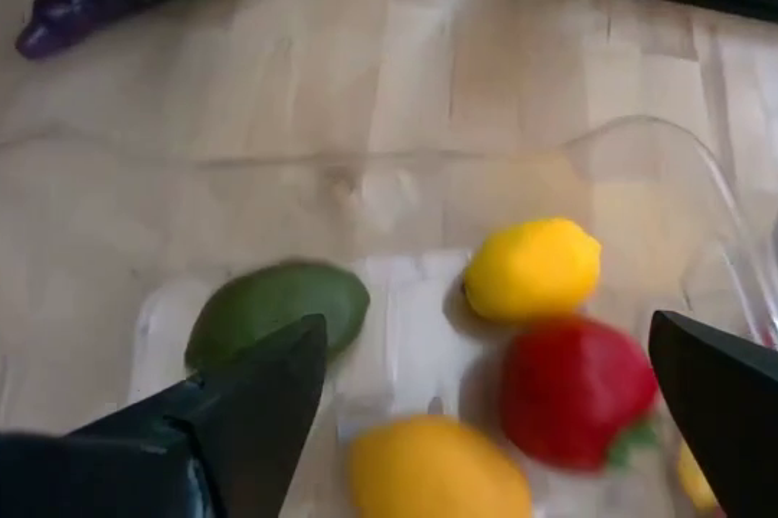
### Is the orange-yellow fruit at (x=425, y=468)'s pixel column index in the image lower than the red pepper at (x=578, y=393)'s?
yes

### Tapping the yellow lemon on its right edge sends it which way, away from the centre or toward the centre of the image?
toward the centre

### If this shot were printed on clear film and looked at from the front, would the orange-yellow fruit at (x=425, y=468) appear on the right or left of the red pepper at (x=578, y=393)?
left

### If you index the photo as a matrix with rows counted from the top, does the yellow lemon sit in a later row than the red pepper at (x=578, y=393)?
no

